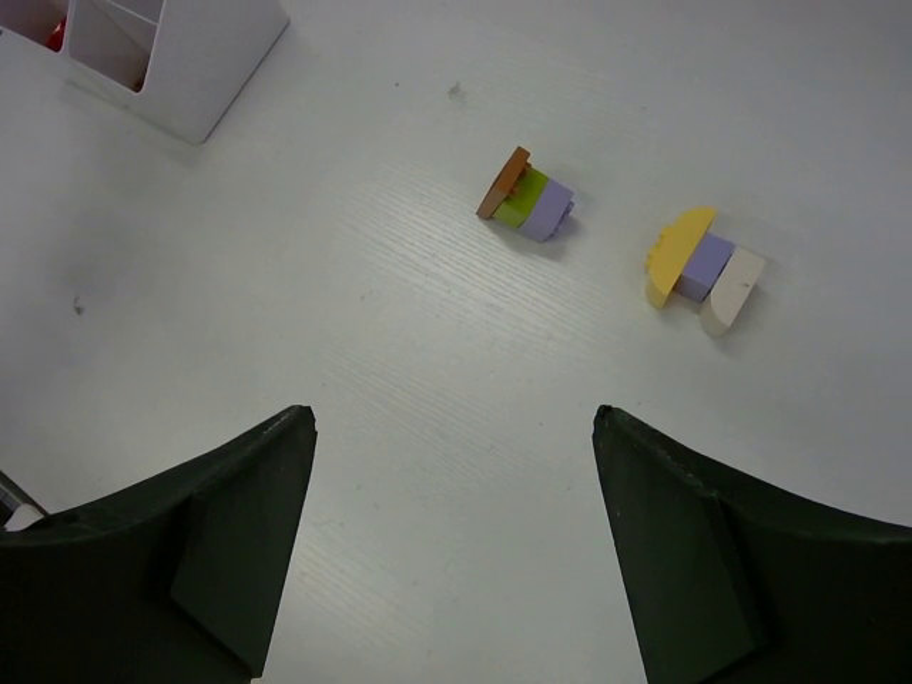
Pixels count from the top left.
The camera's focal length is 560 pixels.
The left/right gap between the gripper fingers and the lime green brick measures 4 cm right.
Only counting the approach direction, the lime green brick is forward of the fingertip plane by 22 cm.
